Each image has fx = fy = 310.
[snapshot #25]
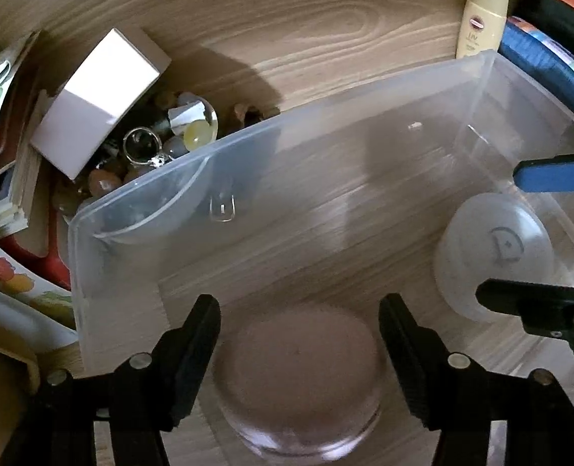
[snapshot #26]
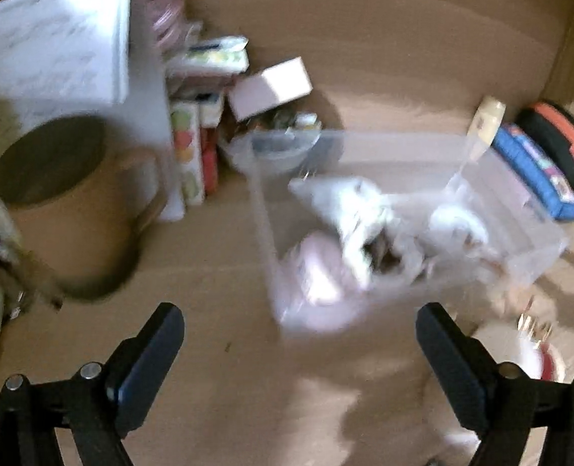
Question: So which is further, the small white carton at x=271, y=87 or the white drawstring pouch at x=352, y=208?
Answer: The small white carton.

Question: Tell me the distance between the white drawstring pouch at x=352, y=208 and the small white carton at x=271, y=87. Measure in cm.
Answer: 13.5 cm.

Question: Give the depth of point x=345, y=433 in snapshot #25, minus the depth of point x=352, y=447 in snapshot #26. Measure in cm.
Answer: -8.4 cm.

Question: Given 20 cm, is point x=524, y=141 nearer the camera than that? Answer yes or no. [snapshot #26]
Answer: No.

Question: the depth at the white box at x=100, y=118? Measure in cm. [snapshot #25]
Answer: 11.7 cm.

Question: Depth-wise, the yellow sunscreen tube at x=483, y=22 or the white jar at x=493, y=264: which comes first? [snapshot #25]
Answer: The white jar.

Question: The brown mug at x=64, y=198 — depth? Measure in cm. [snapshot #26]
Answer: 13.6 cm.

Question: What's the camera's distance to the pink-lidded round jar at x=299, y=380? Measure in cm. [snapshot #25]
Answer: 8.2 cm.

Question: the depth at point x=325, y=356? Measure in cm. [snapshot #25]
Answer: 8.6 cm.

